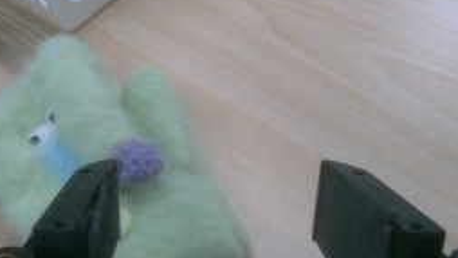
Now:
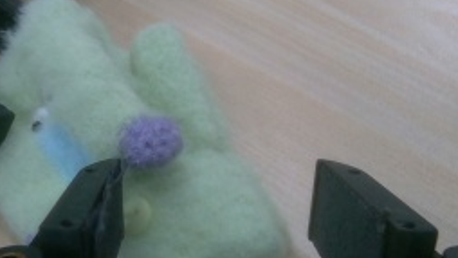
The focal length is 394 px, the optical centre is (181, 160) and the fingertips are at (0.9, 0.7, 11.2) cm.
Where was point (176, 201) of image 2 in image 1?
[153, 213]
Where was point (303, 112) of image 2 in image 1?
[267, 140]
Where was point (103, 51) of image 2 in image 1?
[107, 85]
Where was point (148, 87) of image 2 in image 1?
[136, 119]
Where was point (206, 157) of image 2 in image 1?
[180, 178]
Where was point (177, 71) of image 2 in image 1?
[160, 106]
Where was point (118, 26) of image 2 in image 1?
[110, 60]
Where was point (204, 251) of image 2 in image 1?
[175, 255]
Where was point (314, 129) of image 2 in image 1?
[275, 154]
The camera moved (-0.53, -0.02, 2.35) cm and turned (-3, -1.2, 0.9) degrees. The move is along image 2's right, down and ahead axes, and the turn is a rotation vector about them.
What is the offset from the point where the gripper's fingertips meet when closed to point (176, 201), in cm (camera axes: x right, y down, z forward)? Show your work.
Same point in image 1: (153, 213)
Lens distortion: small
Corrected for the turn = (153, 213) rotated by (3, 1.2, -0.9) degrees = (162, 192)
Parallax in x = 162 - 176 = -14 px
Pixels from centre = 162 - 181 = -19 px
Depth = (focal length * move right - pixels from centre * move ahead) / parallax = (394 * (-0.53) - (-19) * 2.35) / (-14) = (-208.82 - (-44.65)) / (-14) = -164.17 / (-14) = 11.7 cm
Right of the camera = (x - centre x) * depth / focal length = (176 - 181) * 11.7 / 394 = -0.1 cm
Down from the camera = (y - centre y) * depth / focal length = (201 - 160) * 11.7 / 394 = 1.2 cm
Offset = (right, down, depth) - fingertips = (-0.1, 1.2, 11.7) - (0.9, 0.7, 11.2) = (-1.0, 0.5, 0.5) cm
Would closing now pinch that exact spot? yes
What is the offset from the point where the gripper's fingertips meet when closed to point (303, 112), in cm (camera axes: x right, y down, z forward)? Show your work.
Same point in image 1: (267, 140)
Lens distortion: small
Corrected for the turn = (267, 140) rotated by (3, 1.2, -0.9) degrees = (276, 118)
Parallax in x = 276 - 303 = -27 px
Pixels from centre = 276 - 181 = 95 px
Depth = (focal length * move right - pixels from centre * move ahead) / parallax = (394 * (-0.53) - 95 * 2.35) / (-27) = (-208.82 - 223.25) / (-27) = -432.07 / (-27) = 16.0 cm
Right of the camera = (x - centre x) * depth / focal length = (303 - 181) * 16.0 / 394 = 5.0 cm
Down from the camera = (y - centre y) * depth / focal length = (112 - 160) * 16.0 / 394 = -1.9 cm
Offset = (right, down, depth) - fingertips = (5.0, -1.9, 16.0) - (0.9, 0.7, 11.2) = (4.1, -2.6, 4.8) cm
Would closing now pinch that exact spot? no
